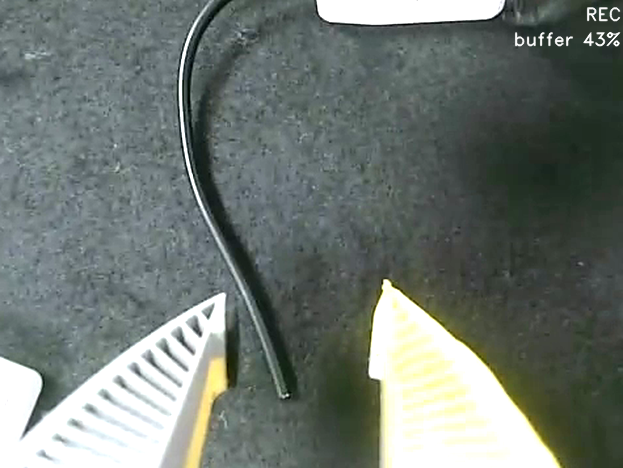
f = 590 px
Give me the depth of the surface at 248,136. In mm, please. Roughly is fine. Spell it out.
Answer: one hundred sixty-eight millimetres
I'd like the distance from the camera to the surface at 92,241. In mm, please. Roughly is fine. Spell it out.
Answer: one hundred sixty-five millimetres
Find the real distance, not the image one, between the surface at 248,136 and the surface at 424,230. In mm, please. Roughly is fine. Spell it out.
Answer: fifty-five millimetres
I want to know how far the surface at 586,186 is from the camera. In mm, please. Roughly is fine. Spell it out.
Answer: one hundred sixty millimetres
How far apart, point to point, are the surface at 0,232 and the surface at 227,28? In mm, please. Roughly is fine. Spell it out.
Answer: ninety millimetres
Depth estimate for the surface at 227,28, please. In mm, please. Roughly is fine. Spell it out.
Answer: one hundred seventy-seven millimetres
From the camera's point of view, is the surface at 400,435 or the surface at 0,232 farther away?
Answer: the surface at 0,232
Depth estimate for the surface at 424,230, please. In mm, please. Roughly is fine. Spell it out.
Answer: one hundred sixty millimetres
